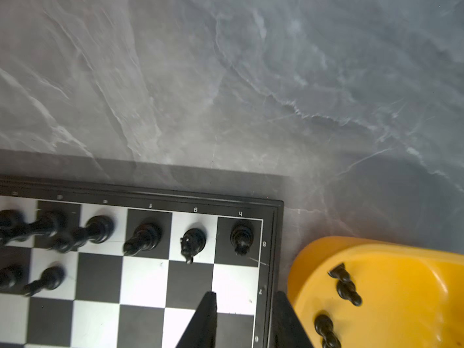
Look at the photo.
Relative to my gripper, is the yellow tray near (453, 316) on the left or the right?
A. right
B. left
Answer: A
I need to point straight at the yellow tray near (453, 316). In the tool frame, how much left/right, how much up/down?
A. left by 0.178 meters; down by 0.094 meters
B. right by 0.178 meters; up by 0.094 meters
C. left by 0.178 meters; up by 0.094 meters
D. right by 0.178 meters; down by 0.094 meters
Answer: D
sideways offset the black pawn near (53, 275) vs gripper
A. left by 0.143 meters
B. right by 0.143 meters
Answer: A
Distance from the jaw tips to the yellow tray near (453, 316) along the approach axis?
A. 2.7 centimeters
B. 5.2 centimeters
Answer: B
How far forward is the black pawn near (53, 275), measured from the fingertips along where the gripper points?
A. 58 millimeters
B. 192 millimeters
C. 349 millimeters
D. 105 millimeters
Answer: A
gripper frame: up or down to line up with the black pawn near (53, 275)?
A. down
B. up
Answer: A
